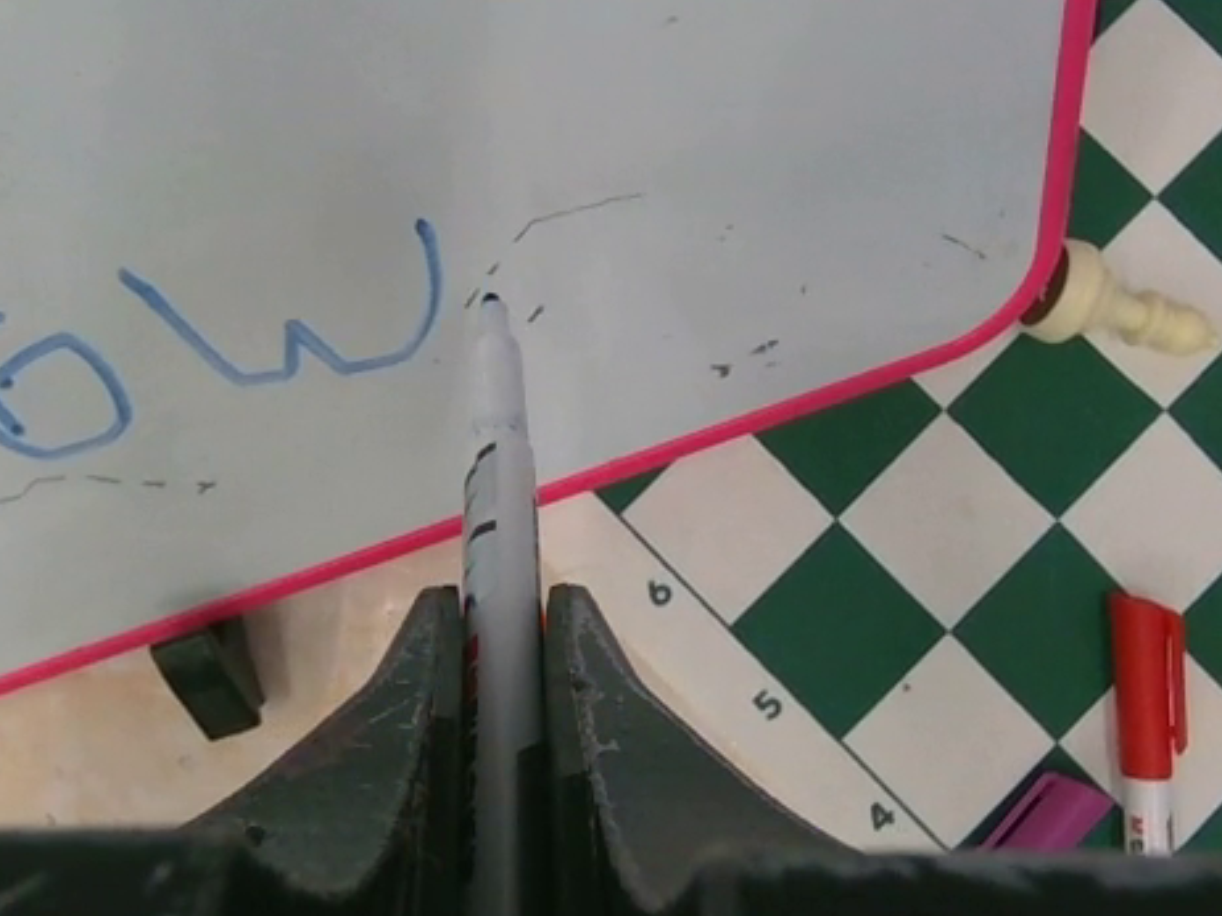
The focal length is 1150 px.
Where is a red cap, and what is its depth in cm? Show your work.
Location: (1149, 624)
Edges: (1146, 599), (1151, 778)
Apparent size = √((1151 - 1146)² + (778 - 599)²) = 179 px
Actual size ≈ 4.1 cm
Depth = focal length × actual size / apparent size = 1150 × 4.1 / 179 = 26.3 cm
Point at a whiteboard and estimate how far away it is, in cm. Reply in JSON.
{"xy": [6, 141], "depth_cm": 17.8}
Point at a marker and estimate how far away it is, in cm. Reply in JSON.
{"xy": [502, 473], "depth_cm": 15.3}
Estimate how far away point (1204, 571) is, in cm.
27.0
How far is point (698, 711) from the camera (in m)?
0.271
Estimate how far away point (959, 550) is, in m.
0.272
